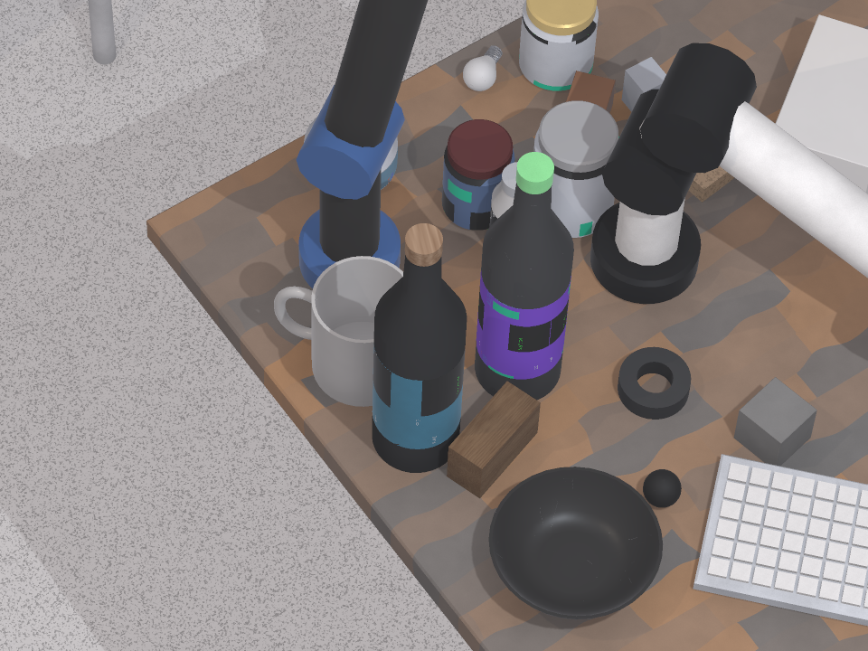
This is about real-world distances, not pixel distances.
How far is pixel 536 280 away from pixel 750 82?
0.802 ft

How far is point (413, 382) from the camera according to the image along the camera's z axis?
109.96 inches

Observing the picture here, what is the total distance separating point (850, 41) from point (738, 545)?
0.510 m

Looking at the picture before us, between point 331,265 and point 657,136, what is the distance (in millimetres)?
307

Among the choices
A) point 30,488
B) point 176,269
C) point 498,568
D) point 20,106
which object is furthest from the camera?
point 20,106

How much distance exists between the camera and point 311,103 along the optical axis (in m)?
4.092

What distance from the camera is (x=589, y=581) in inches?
112.51

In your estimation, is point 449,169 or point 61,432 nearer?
point 449,169

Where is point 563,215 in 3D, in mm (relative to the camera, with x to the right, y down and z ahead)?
(115, -98, 3019)

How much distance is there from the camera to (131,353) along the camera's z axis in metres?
3.891

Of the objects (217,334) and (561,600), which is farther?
(217,334)

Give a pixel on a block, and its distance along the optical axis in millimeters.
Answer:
[493, 439], 2878 millimeters

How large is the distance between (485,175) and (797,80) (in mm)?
307

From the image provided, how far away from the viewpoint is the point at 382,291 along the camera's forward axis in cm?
294.7

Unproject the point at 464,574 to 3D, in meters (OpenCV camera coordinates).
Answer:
(0.026, 0.210, 2.863)

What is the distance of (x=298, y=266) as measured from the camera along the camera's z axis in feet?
9.936

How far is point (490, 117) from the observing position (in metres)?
3.123

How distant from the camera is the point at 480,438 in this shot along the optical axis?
9.443 ft
